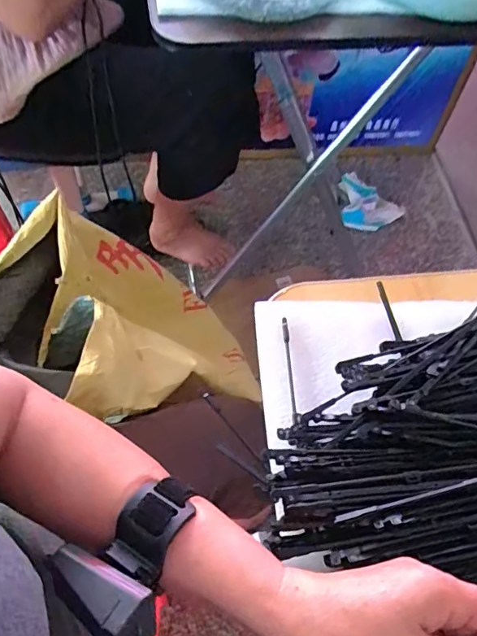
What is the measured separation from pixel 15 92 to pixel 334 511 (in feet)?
2.689

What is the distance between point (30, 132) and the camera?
921 mm

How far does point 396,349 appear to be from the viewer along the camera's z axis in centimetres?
37.1

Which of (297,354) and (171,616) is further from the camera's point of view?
(171,616)

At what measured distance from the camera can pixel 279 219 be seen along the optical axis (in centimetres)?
148.9

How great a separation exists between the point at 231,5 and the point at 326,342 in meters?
0.534

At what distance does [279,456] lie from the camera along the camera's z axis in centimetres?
29.9

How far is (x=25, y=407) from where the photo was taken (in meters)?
0.307

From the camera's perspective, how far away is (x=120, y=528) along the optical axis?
0.859 feet

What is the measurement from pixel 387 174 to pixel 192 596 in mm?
1594

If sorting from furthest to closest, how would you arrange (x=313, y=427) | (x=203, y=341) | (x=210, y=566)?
(x=203, y=341) → (x=313, y=427) → (x=210, y=566)

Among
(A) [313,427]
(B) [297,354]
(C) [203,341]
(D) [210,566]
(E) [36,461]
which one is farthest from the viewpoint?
(C) [203,341]

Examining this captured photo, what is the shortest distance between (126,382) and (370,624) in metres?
0.396

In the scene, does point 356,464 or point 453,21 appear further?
point 453,21

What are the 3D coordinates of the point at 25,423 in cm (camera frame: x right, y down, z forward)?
(-13.6, 6.9, 29.7)

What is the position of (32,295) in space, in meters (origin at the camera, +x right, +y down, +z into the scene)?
(-0.270, -0.021, 0.645)

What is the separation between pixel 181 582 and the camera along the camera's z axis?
24.3cm

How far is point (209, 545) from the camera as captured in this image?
250 millimetres

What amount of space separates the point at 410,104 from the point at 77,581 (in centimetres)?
166.7

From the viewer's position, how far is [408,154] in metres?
1.687

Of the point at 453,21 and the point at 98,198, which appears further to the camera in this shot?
the point at 98,198

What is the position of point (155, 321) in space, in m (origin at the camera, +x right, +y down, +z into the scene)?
(-0.130, 0.015, 0.766)

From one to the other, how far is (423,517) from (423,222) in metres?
1.430
